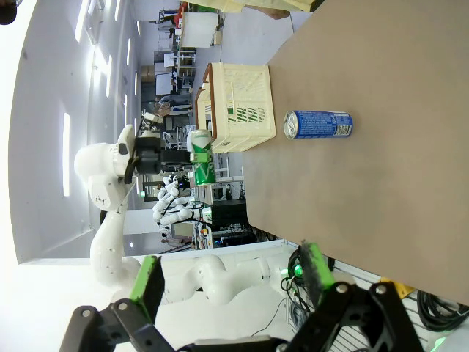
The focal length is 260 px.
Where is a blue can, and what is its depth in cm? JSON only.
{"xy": [319, 123], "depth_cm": 46.2}
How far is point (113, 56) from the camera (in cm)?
455.9
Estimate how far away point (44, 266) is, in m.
1.610
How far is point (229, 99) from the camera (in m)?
0.788
